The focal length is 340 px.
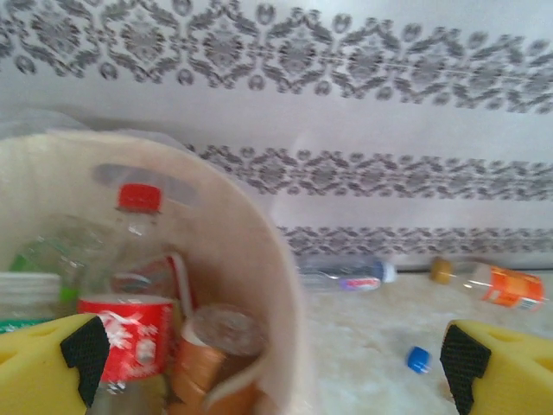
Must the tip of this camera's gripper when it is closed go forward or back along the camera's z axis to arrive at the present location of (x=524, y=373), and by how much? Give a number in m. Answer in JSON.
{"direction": "back", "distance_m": 0.029}

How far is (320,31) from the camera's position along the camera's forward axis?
26.3cm

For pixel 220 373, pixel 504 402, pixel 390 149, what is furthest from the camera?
pixel 390 149

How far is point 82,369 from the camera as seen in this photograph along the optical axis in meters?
0.084

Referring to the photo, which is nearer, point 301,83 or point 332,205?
point 301,83

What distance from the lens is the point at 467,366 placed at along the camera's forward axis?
0.083 metres

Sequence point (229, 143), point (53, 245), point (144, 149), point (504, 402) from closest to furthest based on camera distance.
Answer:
1. point (504, 402)
2. point (144, 149)
3. point (53, 245)
4. point (229, 143)

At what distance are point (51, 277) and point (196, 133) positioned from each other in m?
0.173

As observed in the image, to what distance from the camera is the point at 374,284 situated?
19.64 inches

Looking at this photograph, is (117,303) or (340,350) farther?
(340,350)

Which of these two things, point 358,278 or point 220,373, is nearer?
point 220,373

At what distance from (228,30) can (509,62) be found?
0.249m

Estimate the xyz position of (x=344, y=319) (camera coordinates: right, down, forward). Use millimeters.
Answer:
(108, 160, 498)

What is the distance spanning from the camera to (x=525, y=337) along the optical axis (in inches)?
3.08

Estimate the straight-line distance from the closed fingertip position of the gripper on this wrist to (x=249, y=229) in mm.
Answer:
136

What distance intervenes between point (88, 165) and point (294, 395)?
212 mm

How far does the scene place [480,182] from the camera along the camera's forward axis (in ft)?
1.404

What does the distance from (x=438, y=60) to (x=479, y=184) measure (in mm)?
209

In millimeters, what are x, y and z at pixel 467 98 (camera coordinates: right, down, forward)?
(191, -108, 326)

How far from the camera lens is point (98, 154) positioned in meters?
0.244

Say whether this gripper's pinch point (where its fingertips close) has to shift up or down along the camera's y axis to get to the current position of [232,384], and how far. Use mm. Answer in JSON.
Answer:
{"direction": "down", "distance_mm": 67}

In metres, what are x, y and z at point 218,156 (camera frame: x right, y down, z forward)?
(-0.054, -0.055, 0.352)

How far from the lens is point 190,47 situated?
0.859ft

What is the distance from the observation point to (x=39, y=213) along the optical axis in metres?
0.264

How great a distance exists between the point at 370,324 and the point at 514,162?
0.935 ft

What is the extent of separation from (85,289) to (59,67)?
173 millimetres

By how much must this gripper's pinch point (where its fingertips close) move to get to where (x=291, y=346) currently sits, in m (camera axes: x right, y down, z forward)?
(0.010, 0.033, 0.074)
